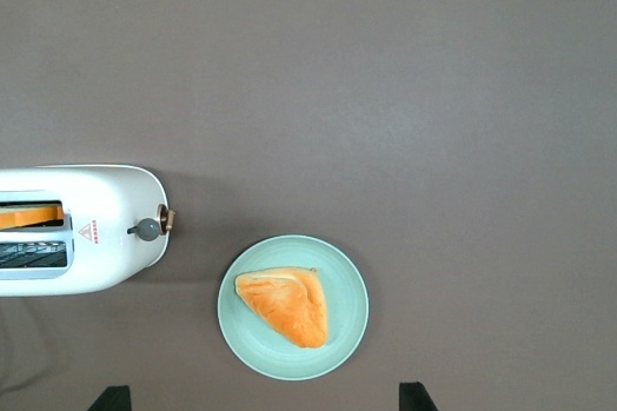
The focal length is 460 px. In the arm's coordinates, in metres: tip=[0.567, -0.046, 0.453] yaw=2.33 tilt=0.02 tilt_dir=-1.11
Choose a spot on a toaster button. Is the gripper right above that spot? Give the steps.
Toaster button: at (144, 227)
Where the gripper would land: (298, 222)
Offset right in the image ≈ -0.158 m
Offset up in the image ≈ 0.014 m
Image right, in the arm's axes = (cos(yaw), sin(yaw)) = (cos(2.33), sin(2.33)) = (-0.688, 0.725)
Image up, in the arm's axes = (-sin(yaw), cos(yaw)) = (-0.725, -0.688)
Move = offset right × image right + offset up × image up = -0.158 × (-0.688, 0.725) + 0.014 × (-0.725, -0.688) = (0.099, -0.124) m
New position = tip + move = (0.567, -0.046) + (0.099, -0.124) = (0.666, -0.170) m
Length of the move = √(0.099² + (-0.124)²) = 0.159 m
Lined up (within 0.02 m)? 0.159 ≥ 0.02, so no
